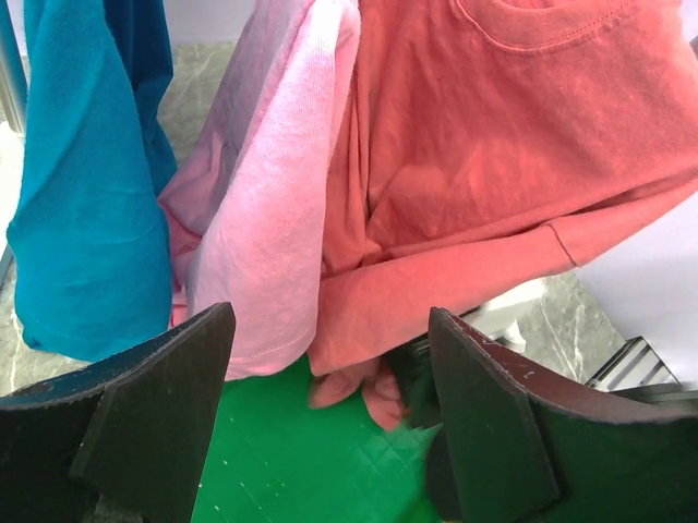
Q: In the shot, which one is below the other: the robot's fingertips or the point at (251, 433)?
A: In the shot, the point at (251, 433) is below the robot's fingertips.
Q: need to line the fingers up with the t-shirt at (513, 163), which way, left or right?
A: For the t-shirt at (513, 163), it's right.
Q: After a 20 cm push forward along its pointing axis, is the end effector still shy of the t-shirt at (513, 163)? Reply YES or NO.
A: NO
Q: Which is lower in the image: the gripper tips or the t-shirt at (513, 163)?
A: The gripper tips are lower in the image.
